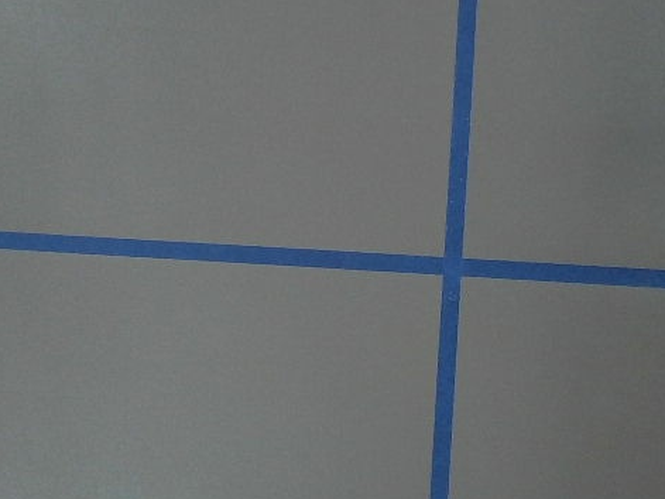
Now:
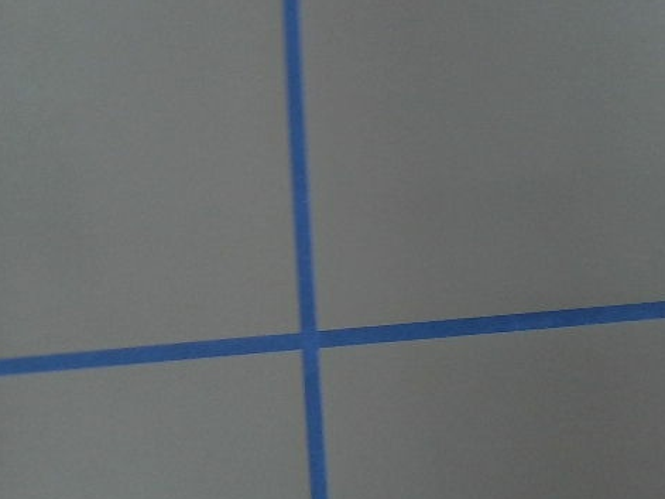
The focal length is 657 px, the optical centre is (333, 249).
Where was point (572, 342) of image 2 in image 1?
out of view
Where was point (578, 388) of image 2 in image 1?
out of view
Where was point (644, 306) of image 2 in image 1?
out of view
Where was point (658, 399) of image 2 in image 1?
out of view
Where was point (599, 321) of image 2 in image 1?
out of view
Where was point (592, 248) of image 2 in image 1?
out of view
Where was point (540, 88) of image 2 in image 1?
out of view
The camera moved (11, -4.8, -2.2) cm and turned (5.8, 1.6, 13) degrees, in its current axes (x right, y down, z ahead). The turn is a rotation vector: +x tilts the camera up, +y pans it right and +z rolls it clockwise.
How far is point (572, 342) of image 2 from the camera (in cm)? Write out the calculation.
In image 1: out of view, so can't triangulate
Depth ≈ 37.8 cm
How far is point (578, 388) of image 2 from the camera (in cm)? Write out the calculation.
In image 1: out of view, so can't triangulate
Depth ≈ 37.6 cm
